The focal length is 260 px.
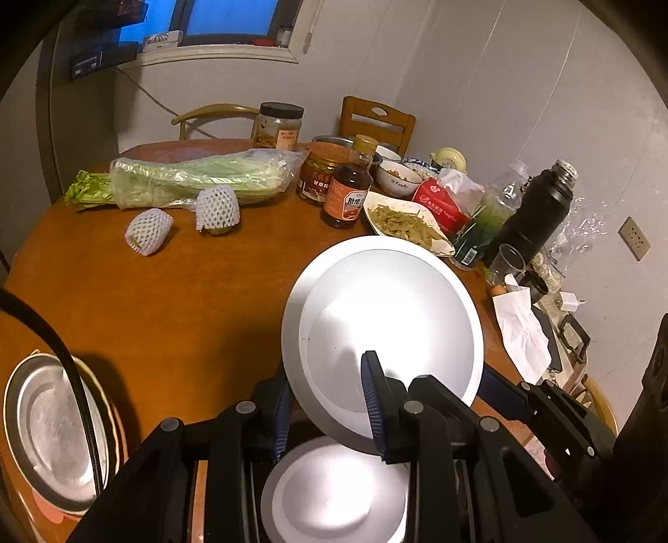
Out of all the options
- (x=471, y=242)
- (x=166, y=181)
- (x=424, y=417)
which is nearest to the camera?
(x=424, y=417)

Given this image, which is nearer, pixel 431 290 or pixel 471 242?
pixel 431 290

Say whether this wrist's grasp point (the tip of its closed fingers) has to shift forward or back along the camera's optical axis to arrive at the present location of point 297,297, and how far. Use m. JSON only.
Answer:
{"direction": "back", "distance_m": 0.021}

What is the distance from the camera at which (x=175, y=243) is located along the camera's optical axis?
11.66 inches

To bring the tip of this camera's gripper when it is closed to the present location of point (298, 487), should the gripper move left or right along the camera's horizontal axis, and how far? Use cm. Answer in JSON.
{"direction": "left", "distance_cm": 2.3}

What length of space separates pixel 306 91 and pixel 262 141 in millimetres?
927

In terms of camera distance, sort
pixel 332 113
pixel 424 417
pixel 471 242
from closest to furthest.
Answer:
pixel 424 417 → pixel 471 242 → pixel 332 113

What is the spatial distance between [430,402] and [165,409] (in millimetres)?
214

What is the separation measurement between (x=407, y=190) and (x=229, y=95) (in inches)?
42.32

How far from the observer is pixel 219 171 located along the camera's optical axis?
0.313m

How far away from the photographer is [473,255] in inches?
16.05

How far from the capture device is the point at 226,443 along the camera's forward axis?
60 mm

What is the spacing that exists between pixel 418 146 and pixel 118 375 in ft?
4.670

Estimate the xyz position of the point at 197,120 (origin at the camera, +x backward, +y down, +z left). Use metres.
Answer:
(-0.924, -0.844, 0.659)

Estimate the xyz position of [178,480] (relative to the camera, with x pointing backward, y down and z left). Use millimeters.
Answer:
(-46, 52, 42)

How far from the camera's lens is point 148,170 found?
0.265m

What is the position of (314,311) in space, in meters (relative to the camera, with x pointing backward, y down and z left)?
(-0.133, 0.011, 0.009)

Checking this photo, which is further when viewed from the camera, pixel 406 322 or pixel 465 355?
pixel 406 322

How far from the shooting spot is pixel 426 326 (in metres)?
0.150

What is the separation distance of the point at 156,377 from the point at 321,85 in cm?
142.6

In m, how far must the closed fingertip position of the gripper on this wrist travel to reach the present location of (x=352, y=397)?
0.026

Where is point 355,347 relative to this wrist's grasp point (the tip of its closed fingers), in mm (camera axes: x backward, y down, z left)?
(-21, -1, -14)

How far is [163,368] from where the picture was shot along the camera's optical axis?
0.649 feet

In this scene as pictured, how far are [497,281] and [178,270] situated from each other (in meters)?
0.523

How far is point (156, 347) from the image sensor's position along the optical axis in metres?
0.208

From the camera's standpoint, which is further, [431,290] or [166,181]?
[166,181]

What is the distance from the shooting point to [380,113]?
1.084m
